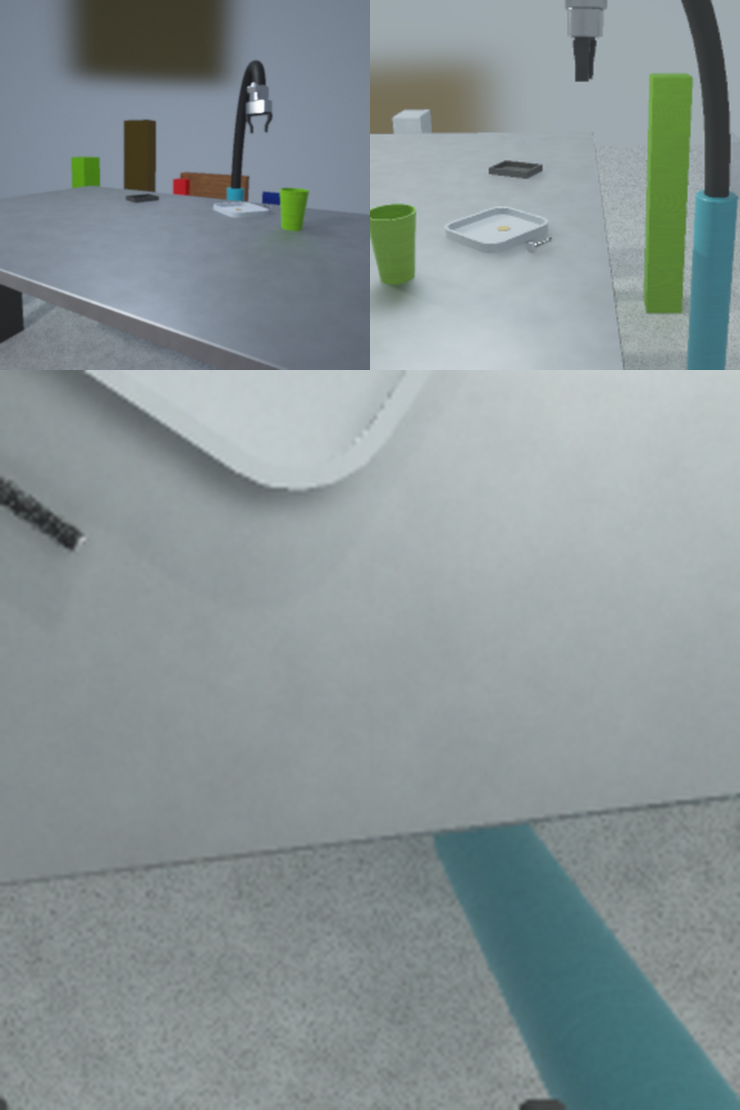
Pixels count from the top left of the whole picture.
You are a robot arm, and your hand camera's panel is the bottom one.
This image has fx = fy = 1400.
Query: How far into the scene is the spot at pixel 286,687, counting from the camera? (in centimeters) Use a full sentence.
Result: The z-distance from the camera to the spot at pixel 286,687 is 43.7 centimeters.
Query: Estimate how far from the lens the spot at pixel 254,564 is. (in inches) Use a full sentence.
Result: The spot at pixel 254,564 is at a depth of 16.9 inches.
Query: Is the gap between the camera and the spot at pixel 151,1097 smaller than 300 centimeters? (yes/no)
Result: yes
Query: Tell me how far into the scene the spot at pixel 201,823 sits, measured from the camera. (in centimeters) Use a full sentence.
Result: Relative to the camera, the spot at pixel 201,823 sits at a depth of 44.3 centimeters.
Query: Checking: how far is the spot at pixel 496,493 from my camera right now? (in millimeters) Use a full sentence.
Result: In camera coordinates, the spot at pixel 496,493 has a depth of 431 millimeters.
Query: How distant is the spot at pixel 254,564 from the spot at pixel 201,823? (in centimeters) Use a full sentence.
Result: The segment joining the spot at pixel 201,823 and the spot at pixel 254,564 has a length of 8.4 centimeters.
